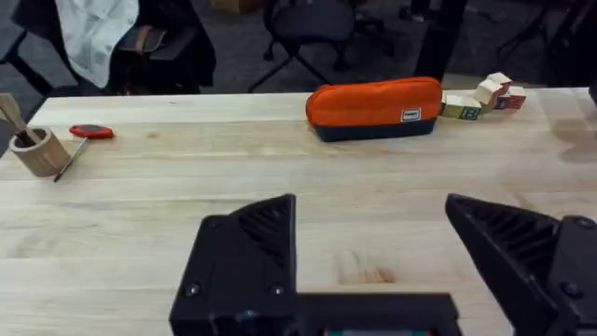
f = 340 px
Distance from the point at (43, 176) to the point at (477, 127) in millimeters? 733
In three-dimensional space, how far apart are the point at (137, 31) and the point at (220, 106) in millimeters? 572
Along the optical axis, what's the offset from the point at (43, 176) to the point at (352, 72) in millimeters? 1645
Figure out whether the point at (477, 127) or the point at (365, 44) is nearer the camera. point at (477, 127)
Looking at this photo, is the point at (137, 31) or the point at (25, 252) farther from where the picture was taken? point at (137, 31)
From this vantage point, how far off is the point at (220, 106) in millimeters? 649
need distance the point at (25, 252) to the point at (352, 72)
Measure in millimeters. 2021
